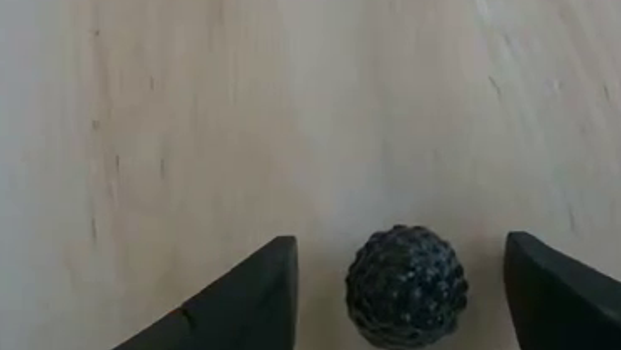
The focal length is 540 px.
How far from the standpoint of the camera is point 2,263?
14.5 cm

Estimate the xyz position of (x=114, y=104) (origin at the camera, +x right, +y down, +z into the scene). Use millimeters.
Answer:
(-46, -17, 134)

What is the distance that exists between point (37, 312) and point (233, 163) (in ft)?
0.21

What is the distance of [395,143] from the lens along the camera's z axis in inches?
4.74

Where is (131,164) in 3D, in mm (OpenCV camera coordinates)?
(-41, -2, 132)

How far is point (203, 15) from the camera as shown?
0.13m

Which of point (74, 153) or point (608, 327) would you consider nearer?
point (608, 327)

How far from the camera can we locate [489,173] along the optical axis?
116 millimetres

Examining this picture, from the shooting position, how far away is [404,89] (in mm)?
122

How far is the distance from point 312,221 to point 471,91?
46mm

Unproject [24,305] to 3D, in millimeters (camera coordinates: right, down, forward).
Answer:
(-71, 32, 143)

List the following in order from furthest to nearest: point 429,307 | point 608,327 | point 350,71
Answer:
point 350,71 > point 429,307 > point 608,327

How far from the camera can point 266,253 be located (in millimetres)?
98

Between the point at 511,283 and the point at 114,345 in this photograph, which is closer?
the point at 511,283

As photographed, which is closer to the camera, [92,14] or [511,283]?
[511,283]

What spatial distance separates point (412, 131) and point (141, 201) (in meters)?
0.07

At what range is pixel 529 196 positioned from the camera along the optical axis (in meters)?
0.11

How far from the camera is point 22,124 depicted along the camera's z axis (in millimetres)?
139

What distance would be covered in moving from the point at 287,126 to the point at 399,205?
31 mm

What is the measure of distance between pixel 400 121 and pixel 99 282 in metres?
0.08

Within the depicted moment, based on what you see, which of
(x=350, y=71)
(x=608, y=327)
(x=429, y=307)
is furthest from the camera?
(x=350, y=71)

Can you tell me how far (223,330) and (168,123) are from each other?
2.82 inches

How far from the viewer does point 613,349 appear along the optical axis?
66mm
